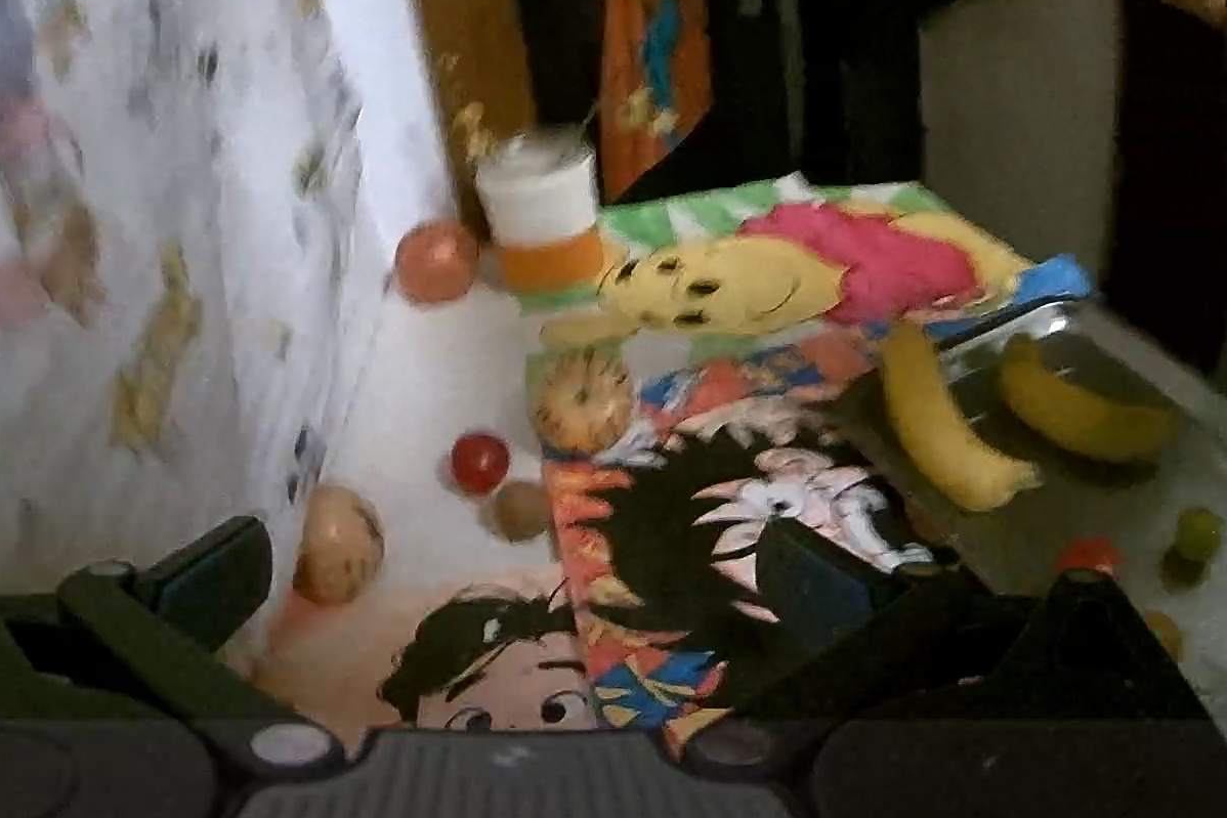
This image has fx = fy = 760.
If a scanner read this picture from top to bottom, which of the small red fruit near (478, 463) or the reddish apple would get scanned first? the reddish apple
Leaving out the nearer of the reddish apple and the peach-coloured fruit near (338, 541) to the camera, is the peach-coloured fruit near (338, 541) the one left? no
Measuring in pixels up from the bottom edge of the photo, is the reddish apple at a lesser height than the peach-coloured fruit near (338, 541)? no
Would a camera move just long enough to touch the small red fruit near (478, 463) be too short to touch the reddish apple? yes
